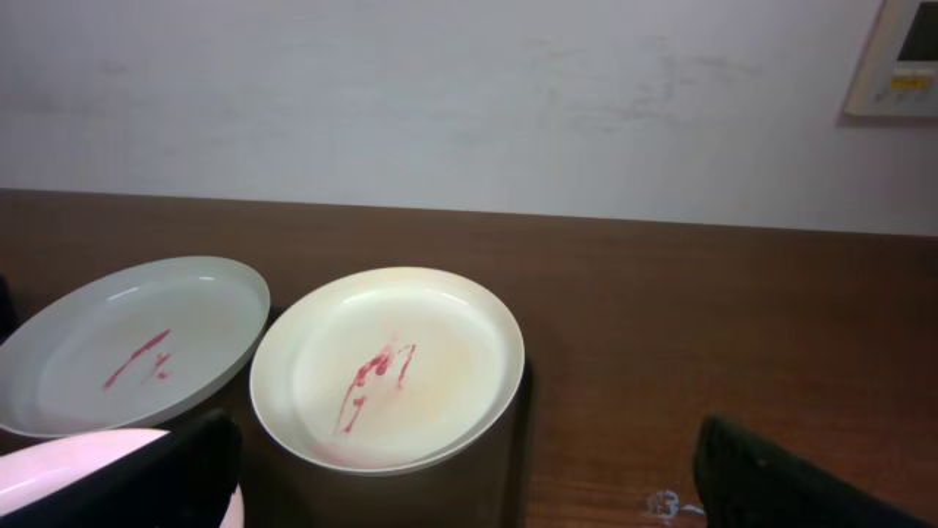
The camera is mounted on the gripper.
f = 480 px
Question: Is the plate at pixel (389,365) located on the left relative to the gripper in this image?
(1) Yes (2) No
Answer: (1) Yes

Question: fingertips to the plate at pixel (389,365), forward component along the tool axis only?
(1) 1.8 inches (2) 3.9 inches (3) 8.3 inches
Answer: (3) 8.3 inches

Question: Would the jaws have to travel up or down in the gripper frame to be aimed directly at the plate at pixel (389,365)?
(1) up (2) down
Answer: (2) down

